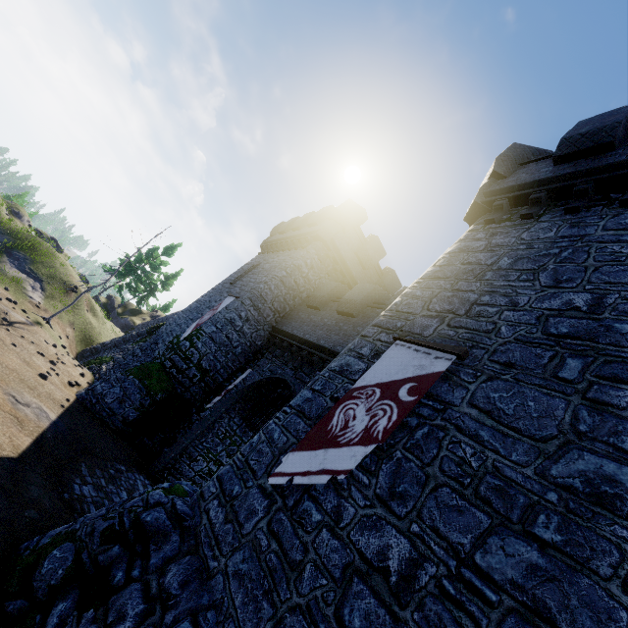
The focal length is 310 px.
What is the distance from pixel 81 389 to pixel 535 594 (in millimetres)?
16832

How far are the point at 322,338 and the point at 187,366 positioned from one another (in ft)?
23.8

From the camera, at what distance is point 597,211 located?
7.06m

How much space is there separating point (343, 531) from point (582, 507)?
276cm

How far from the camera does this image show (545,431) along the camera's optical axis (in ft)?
13.1

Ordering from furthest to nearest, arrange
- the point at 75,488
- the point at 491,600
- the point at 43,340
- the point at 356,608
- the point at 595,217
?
the point at 43,340 → the point at 75,488 → the point at 595,217 → the point at 356,608 → the point at 491,600

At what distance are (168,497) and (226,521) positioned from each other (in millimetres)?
1600

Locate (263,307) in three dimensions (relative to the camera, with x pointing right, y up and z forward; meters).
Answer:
(-2.82, 0.36, 17.53)

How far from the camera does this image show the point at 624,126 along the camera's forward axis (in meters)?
7.88

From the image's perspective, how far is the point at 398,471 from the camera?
4.57 metres

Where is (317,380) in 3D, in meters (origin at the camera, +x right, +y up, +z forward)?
(0.08, -1.58, 7.47)

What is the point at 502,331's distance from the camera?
5680 millimetres

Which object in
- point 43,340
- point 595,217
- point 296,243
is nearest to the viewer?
point 595,217

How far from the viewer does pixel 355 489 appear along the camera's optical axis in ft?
15.4

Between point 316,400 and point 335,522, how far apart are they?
2.64 meters

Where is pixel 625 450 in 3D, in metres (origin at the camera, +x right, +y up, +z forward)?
(3.38, -1.49, 3.41)

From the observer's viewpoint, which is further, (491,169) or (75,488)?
(491,169)

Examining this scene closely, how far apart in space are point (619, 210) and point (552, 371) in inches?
188

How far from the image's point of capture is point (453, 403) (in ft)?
16.4

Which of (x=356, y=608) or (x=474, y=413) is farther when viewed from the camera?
(x=474, y=413)

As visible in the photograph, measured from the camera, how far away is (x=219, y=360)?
16.7m

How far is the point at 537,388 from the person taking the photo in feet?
14.7

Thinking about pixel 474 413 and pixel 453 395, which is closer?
pixel 474 413
